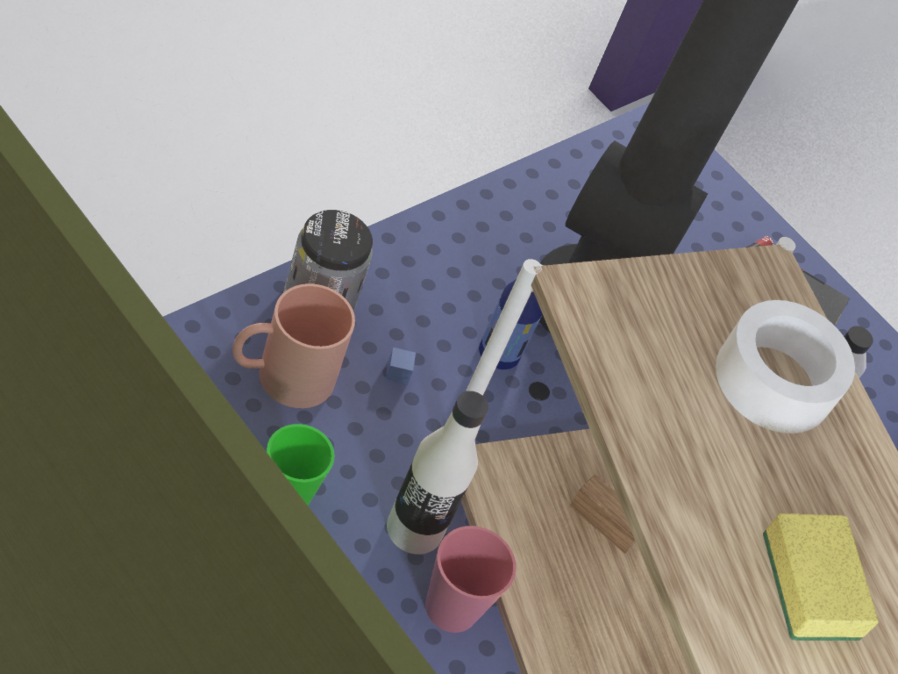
<question>Compute the depth of the coin seen at (538, 390) in camera coordinates. Measure in m. Round it.</question>
<answer>The z-distance from the camera to the coin seen at (538, 390) is 1.7 metres.</answer>
<question>Could you estimate how far the cup seen at (472, 573) is from the camera, in m? Round it.</question>
<answer>From the look of it, the cup seen at (472, 573) is 1.5 metres from the camera.</answer>
<question>Estimate the camera's range to the bottle seen at (438, 478). Measure in m. Round it.</question>
<answer>In this image, the depth of the bottle seen at (438, 478) is roughly 1.4 metres.</answer>
<question>camera to point (523, 578) distance pls
Measure in m. Round it.</question>
<answer>The depth of point (523, 578) is 1.5 metres.</answer>
<question>Is it point (476, 405) or point (630, 204) that's closer to the camera?</question>
<answer>Between point (630, 204) and point (476, 405), the nearer to the camera turns out to be point (476, 405).</answer>
<question>Tell me if point (628, 645) is beyond 0.7 metres from the camera.</question>
<answer>yep</answer>
<question>I want to know how far point (557, 666) is from the camera. Measure in m. Round it.</question>
<answer>From the look of it, point (557, 666) is 1.5 metres from the camera.</answer>
<question>depth from camera for point (29, 490)
Measure in m. Round it.</question>
<answer>The distance between the camera and point (29, 490) comes out to 1.2 metres.</answer>
